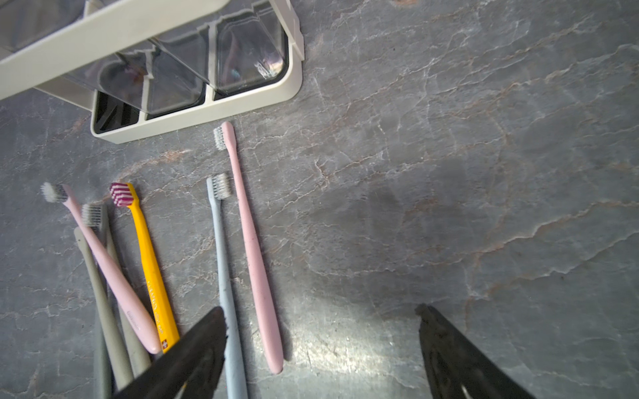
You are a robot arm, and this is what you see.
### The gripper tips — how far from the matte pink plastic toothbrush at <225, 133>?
About 16.1cm

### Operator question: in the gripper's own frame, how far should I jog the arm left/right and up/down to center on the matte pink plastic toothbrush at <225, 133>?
Left by 8.4cm, up by 4.5cm

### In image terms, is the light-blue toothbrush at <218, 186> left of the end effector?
Yes

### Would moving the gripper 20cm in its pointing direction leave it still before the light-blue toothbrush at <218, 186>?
No

